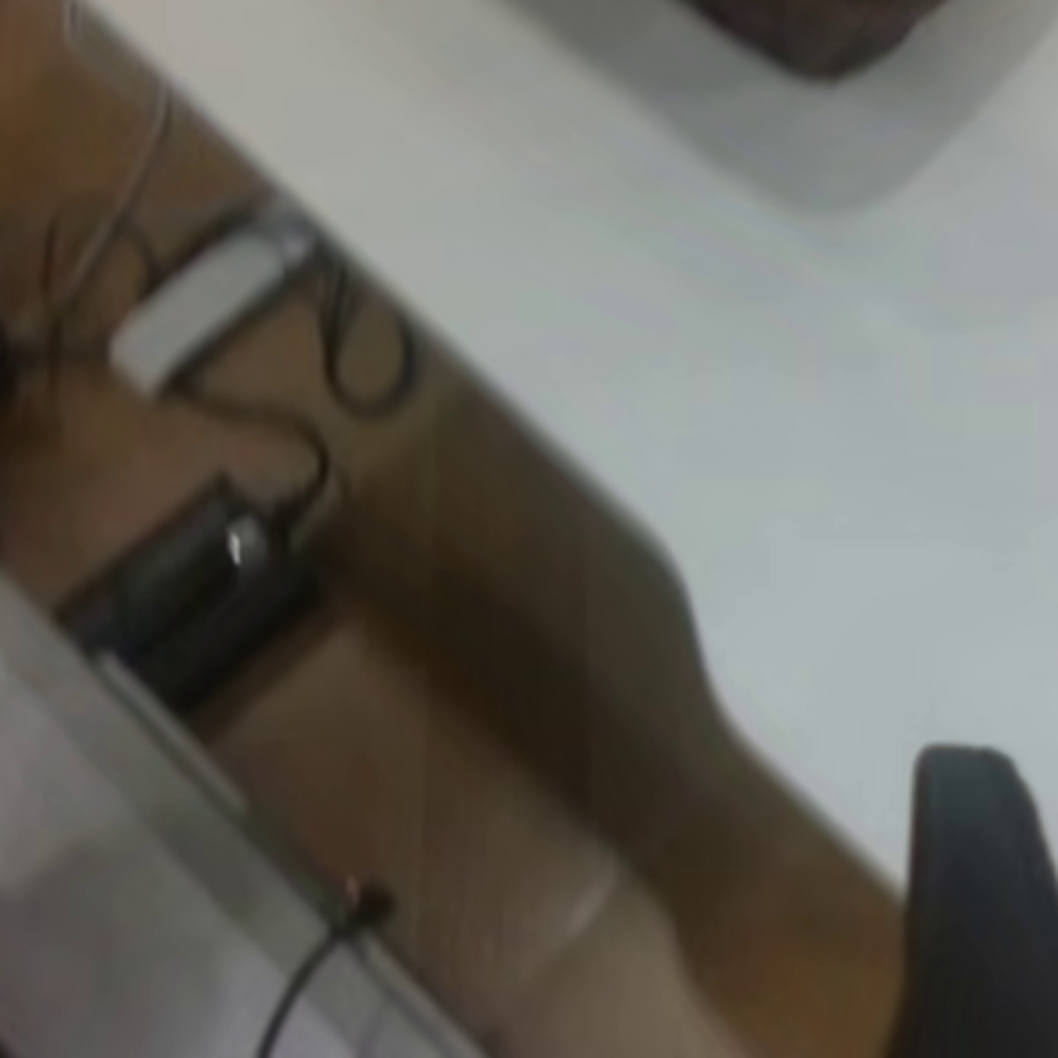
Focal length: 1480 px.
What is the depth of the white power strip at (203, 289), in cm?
140.2
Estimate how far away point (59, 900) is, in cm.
69.5
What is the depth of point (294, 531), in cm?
135.2
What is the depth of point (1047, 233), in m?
0.467
